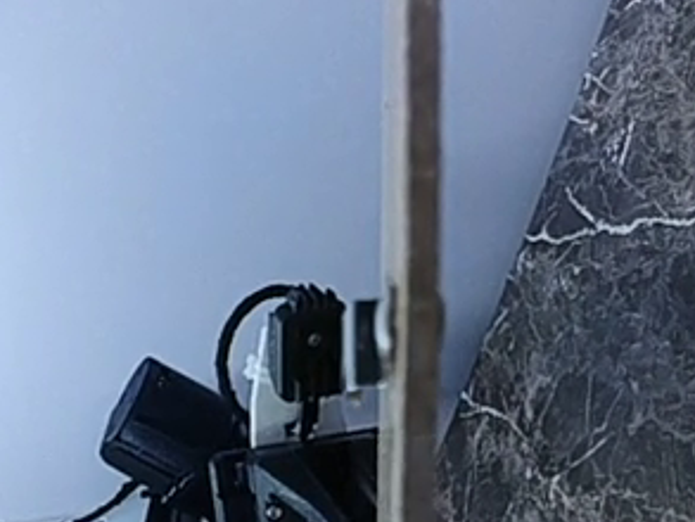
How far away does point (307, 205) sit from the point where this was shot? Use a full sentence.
Point (307, 205) lies at roughly 29.8 inches from the camera.
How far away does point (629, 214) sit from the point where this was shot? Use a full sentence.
The distance between the lens and point (629, 214) is 22.2 inches.
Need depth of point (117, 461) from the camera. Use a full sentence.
From the lens, point (117, 461) is about 18.0 inches away.
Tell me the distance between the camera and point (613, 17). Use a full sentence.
The camera sees point (613, 17) at a depth of 27.5 inches.
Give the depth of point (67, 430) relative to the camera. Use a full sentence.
Point (67, 430) lies at roughly 30.1 inches from the camera.
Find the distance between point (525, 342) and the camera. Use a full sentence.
The photo places point (525, 342) at a depth of 26.2 inches.
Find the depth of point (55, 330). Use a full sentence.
The z-distance from the camera to point (55, 330) is 29.4 inches.
